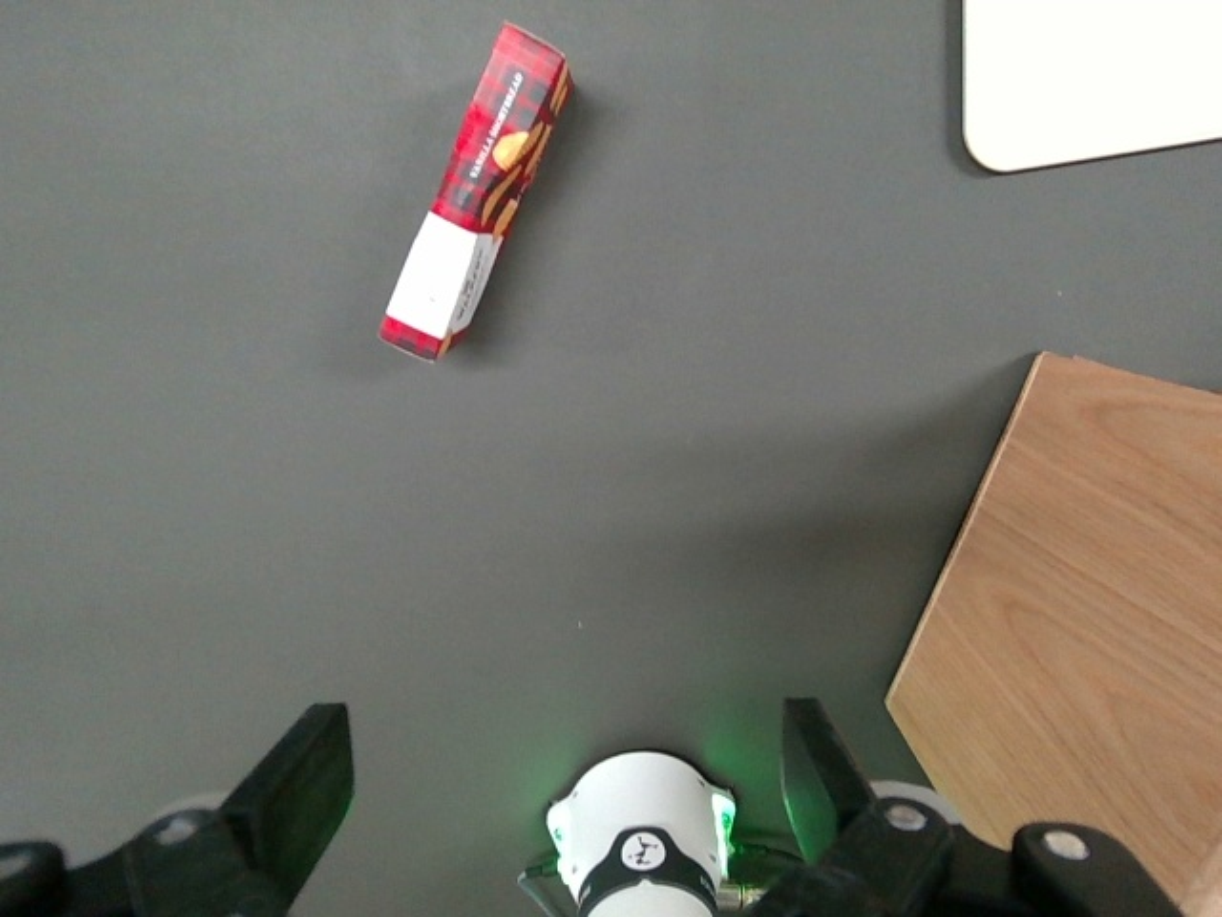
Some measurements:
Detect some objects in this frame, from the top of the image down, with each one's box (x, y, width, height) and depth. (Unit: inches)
1. red shortbread cookie box: [380, 23, 193, 338], 18.1 in
2. wooden board: [888, 355, 334, 562], 19.5 in

